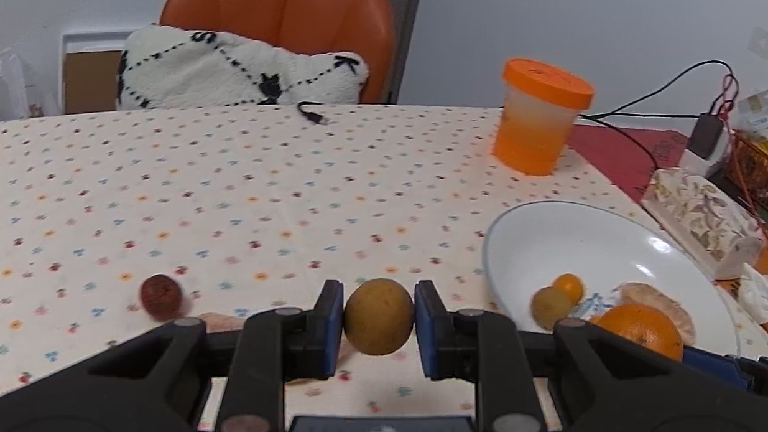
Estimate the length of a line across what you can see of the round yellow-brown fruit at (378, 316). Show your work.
Physical span ≈ 2.3 cm
Edge pixels: (378, 279), (378, 355)
Apparent span = 355 - 279 = 76 px
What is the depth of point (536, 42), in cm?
123.4
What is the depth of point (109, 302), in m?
0.23
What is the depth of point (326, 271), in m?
0.30
